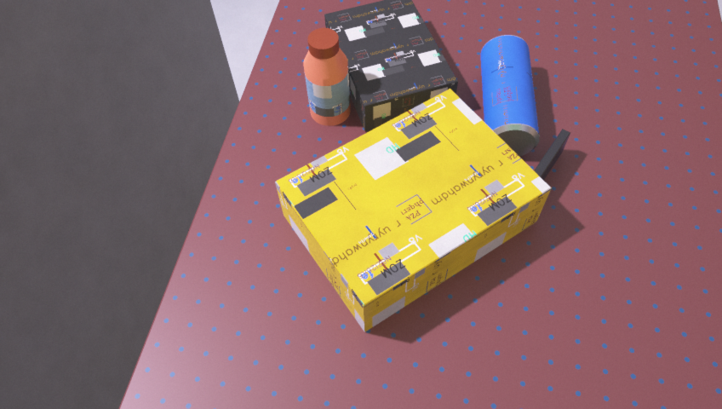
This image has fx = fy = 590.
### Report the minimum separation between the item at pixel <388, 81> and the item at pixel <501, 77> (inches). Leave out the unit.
1

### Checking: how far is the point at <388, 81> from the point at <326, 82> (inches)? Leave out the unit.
3

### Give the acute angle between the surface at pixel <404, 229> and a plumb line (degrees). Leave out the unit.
90

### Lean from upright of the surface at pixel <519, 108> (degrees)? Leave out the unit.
81

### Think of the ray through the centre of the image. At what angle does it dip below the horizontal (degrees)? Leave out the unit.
58

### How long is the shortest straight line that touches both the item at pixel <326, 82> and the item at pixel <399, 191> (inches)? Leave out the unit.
3

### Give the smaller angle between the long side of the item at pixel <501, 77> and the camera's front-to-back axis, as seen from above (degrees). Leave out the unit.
6

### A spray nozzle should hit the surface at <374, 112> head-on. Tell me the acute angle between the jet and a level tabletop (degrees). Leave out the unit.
0

